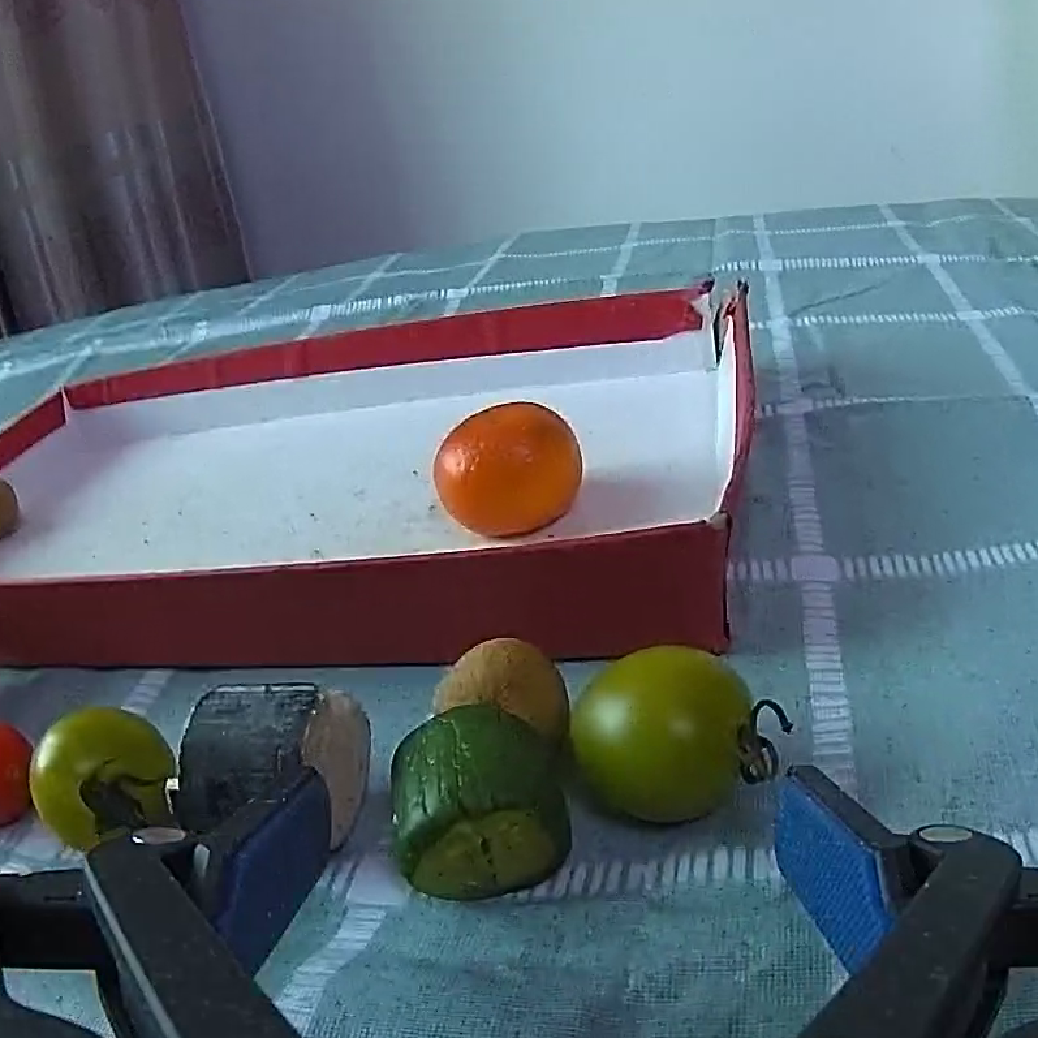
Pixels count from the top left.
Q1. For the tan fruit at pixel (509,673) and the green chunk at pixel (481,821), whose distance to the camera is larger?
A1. tan fruit

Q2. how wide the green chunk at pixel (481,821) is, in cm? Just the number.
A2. 3.1

